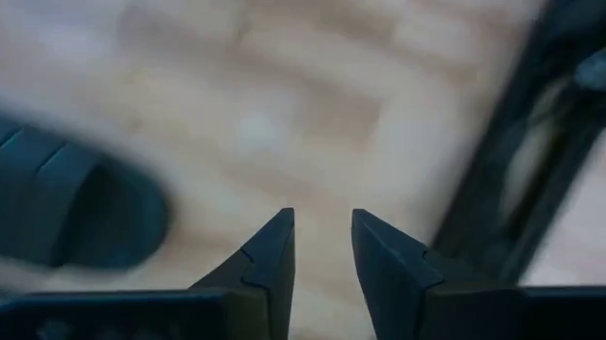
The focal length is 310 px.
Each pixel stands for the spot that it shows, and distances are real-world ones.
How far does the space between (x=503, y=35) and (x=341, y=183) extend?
170 mm

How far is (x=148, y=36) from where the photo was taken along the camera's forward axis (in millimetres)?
241

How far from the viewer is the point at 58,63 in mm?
245

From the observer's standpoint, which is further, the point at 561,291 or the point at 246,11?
the point at 246,11

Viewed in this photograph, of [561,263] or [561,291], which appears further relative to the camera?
[561,263]

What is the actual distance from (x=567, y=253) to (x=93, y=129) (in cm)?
41.7

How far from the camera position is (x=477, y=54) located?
242 millimetres

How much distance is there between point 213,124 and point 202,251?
0.11 metres

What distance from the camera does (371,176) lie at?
0.26 m

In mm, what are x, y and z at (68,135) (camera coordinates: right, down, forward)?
(-196, -29, 256)

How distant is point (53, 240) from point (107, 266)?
1.85 inches

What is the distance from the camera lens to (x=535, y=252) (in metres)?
0.25

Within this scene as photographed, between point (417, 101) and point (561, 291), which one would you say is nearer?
point (561, 291)

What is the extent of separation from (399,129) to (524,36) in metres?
0.12

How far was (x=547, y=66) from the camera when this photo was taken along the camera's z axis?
0.712 ft

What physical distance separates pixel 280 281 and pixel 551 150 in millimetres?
269

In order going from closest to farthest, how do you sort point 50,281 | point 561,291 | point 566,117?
point 561,291, point 566,117, point 50,281

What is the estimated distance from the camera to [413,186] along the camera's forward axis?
0.856 feet

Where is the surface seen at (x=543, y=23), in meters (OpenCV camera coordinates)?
(0.162, -0.099, 0.208)

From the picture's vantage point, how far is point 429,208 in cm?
26.4

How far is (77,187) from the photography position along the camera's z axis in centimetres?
25.2

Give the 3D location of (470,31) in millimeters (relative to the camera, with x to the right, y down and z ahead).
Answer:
(129, -107, 239)

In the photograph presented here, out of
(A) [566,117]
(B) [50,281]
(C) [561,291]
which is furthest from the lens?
(B) [50,281]
